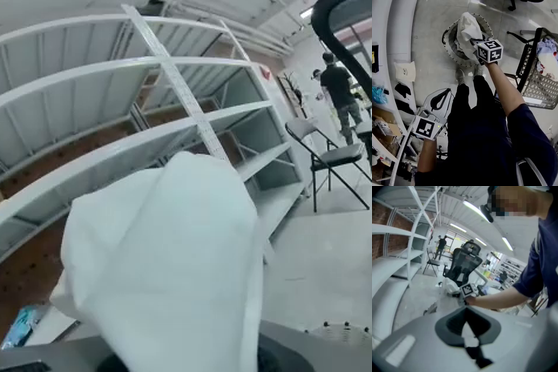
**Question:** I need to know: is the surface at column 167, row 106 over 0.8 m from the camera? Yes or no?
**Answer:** Yes.

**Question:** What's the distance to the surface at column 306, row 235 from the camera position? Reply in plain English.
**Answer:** That's 1.03 m.

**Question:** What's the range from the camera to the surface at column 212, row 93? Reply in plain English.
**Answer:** Around 1.91 m.

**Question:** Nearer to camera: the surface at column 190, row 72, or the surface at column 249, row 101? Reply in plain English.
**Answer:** It looks like the surface at column 190, row 72 is nearer.

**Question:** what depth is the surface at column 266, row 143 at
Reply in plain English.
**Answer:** Somewhere near 1.77 m.

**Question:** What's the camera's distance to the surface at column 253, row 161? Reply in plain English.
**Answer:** Close to 1.46 m.

